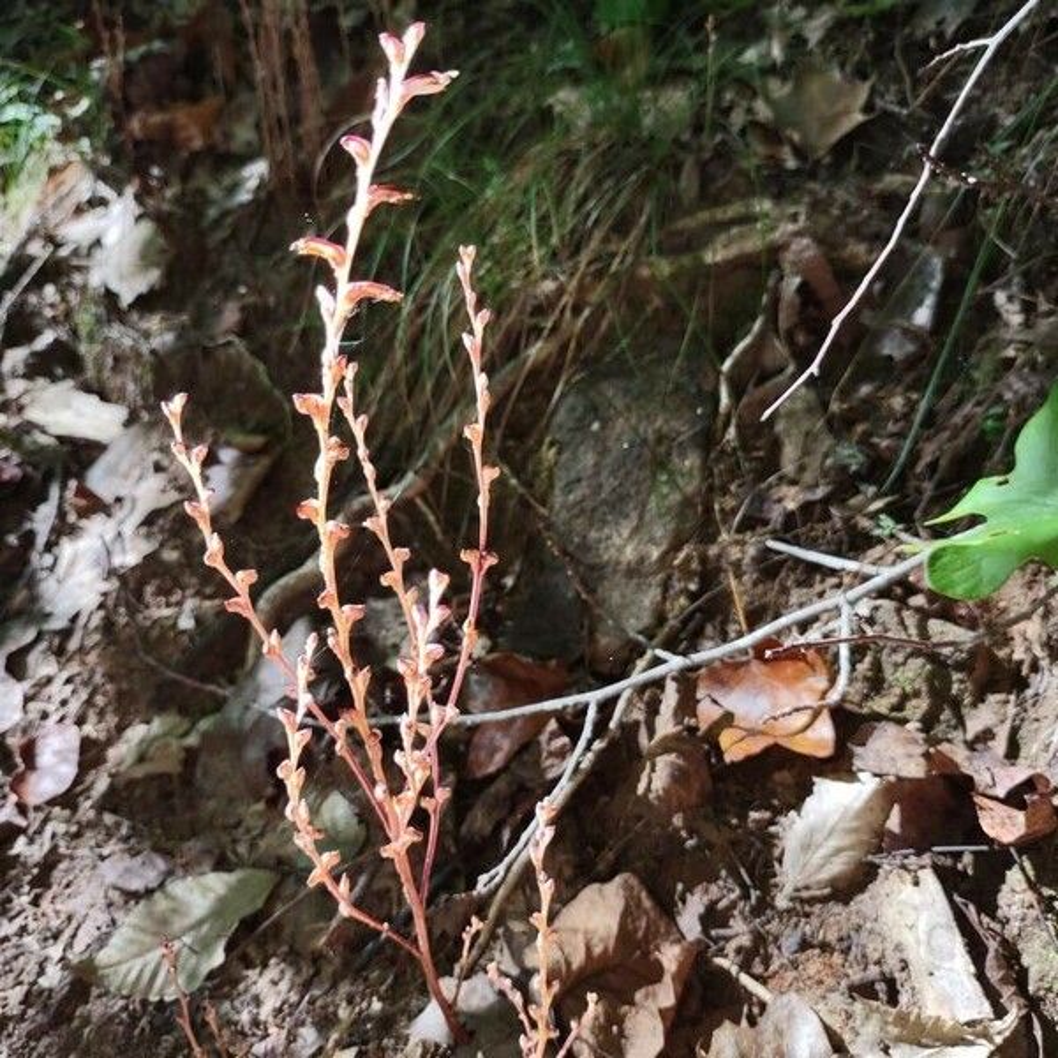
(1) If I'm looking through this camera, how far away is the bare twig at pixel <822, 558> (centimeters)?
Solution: 48.9 centimeters
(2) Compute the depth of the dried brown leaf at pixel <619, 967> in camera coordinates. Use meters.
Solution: 0.447 meters
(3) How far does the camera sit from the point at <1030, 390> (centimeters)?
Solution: 48.9 centimeters
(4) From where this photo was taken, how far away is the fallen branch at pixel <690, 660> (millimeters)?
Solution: 470 millimeters
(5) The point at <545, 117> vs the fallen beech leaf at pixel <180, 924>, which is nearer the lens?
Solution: the fallen beech leaf at pixel <180, 924>
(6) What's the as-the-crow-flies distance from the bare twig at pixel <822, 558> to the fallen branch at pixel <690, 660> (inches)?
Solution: 2.1 inches
